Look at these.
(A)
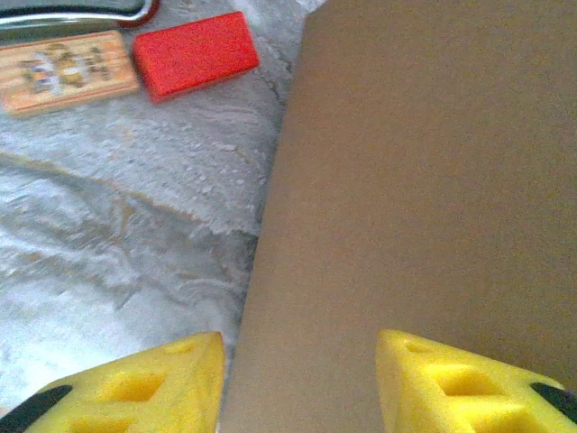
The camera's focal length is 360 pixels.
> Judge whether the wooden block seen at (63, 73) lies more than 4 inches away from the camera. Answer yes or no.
Yes
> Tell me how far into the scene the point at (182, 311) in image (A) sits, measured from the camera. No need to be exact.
The camera is separated from the point at (182, 311) in image (A) by 9 inches.
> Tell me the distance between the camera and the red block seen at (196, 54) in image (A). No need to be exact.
The red block seen at (196, 54) in image (A) sits 7 inches from the camera.
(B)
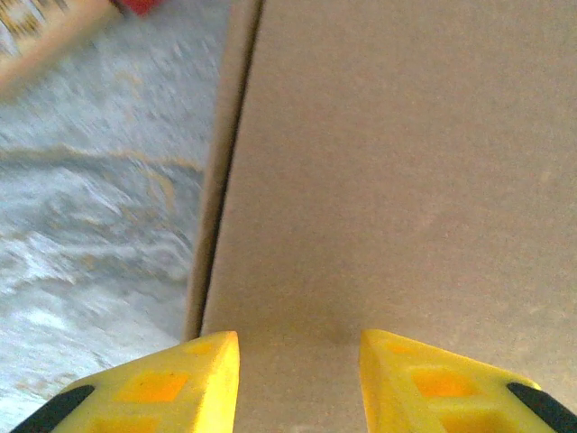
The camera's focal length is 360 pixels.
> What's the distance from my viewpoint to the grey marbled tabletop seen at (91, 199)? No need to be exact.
The distance between the lens and the grey marbled tabletop seen at (91, 199) is 6 inches.
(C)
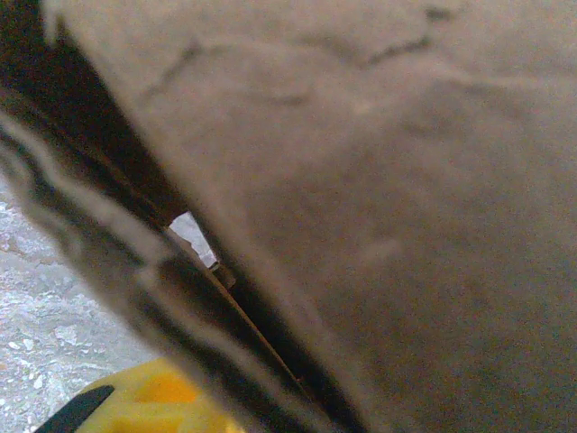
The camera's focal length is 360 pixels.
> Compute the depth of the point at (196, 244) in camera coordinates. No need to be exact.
Measured from the camera, the point at (196, 244) is 7 inches away.
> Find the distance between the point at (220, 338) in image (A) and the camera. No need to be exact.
The distance between the lens and the point at (220, 338) in image (A) is 4 inches.
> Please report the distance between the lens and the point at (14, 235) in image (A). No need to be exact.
The point at (14, 235) in image (A) is at a depth of 7 inches.
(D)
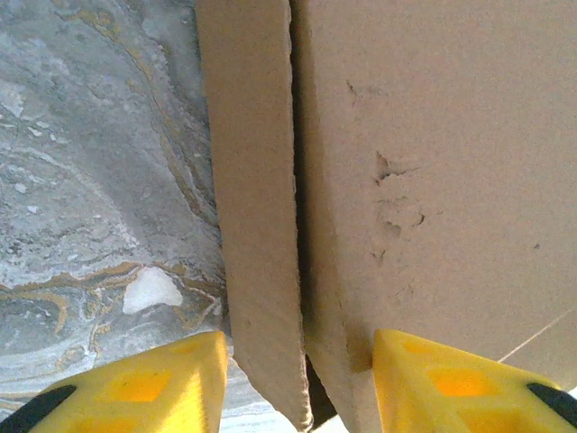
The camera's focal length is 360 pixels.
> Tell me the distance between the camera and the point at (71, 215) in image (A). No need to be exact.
Along the camera's viewing axis, the point at (71, 215) in image (A) is 7 inches out.
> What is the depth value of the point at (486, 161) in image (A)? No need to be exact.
Along the camera's viewing axis, the point at (486, 161) in image (A) is 4 inches out.
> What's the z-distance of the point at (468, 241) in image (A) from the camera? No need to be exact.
The photo places the point at (468, 241) in image (A) at a depth of 4 inches.
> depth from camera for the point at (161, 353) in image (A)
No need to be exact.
The depth of the point at (161, 353) in image (A) is 3 inches.
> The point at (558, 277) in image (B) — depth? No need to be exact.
The photo places the point at (558, 277) in image (B) at a depth of 4 inches.
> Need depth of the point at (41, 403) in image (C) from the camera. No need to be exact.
The point at (41, 403) in image (C) has a depth from the camera of 6 inches.
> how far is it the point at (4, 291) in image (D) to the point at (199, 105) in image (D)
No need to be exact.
The straight-line distance between the point at (4, 291) in image (D) and the point at (199, 105) in image (D) is 3 inches.
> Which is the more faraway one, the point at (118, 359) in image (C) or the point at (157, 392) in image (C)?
Of the point at (118, 359) in image (C) and the point at (157, 392) in image (C), the camera is farther from the point at (118, 359) in image (C).
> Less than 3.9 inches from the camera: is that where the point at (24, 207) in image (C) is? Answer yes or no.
No
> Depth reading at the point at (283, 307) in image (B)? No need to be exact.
The point at (283, 307) in image (B) is at a depth of 4 inches.
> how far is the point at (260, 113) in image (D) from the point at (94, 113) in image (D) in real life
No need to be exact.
The segment joining the point at (94, 113) in image (D) and the point at (260, 113) in image (D) has a length of 2 inches.
